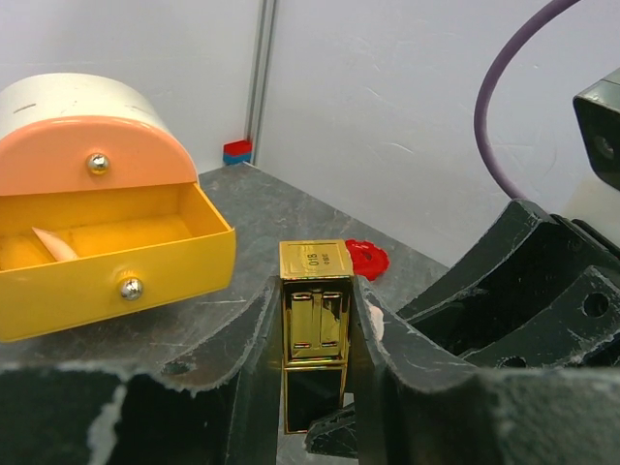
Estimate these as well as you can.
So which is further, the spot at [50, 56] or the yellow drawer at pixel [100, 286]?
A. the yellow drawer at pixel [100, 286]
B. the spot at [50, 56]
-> B
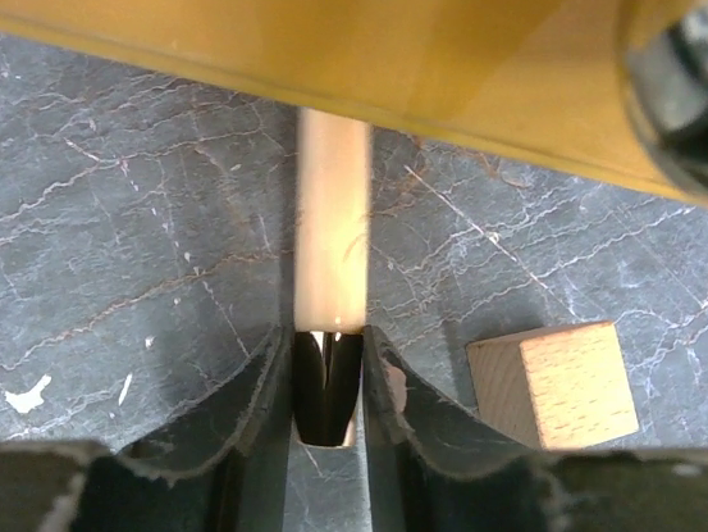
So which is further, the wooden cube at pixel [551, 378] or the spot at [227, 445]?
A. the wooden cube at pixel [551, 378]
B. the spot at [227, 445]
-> A
